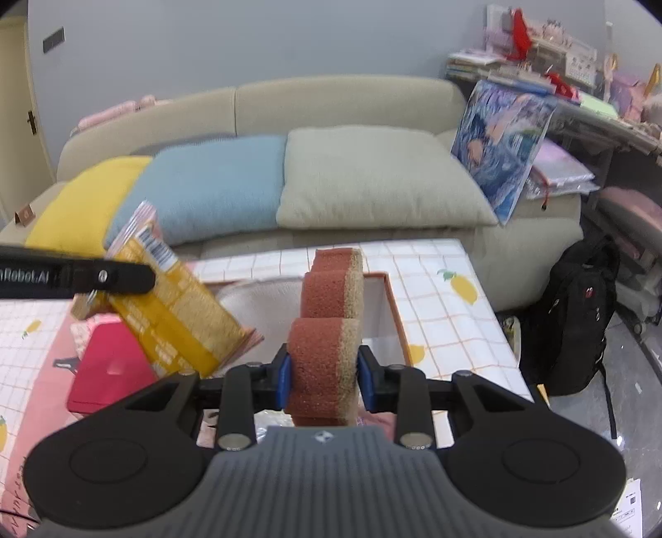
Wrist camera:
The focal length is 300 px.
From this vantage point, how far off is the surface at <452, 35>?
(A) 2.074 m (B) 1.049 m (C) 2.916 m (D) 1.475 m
B
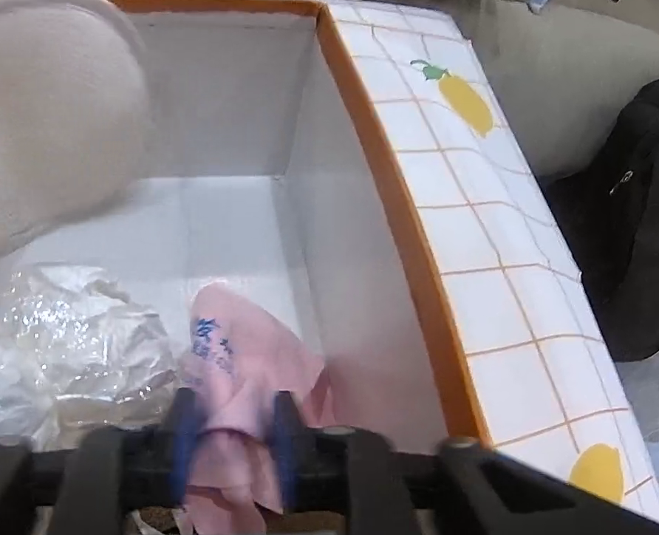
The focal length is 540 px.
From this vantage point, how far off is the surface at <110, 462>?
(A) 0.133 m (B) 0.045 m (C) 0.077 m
C
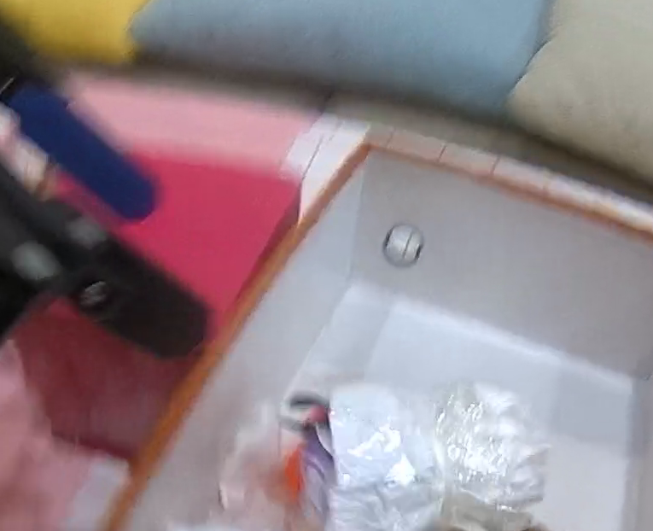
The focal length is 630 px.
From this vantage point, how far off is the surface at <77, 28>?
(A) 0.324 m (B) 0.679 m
B
